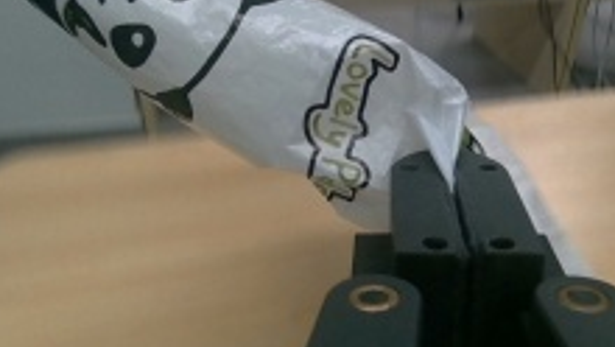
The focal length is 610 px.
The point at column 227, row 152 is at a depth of 42.0cm.
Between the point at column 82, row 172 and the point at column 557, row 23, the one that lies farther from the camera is the point at column 557, row 23.
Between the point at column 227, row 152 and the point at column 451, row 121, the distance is 30.9cm.
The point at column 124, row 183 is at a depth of 39.0cm.
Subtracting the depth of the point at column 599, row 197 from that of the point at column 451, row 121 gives -25.2cm.
